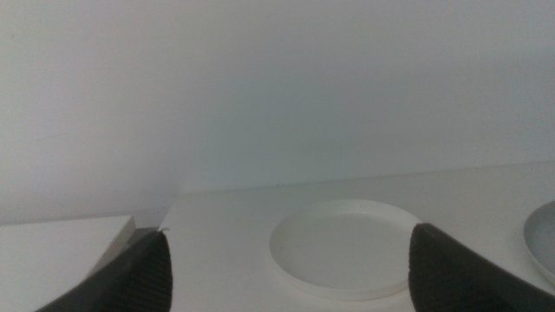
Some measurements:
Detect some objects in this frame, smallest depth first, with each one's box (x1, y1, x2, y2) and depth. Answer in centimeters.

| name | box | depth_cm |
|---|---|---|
| white round plate | [524, 201, 555, 284] | 46.6 |
| white round plate | [270, 199, 420, 301] | 47.1 |

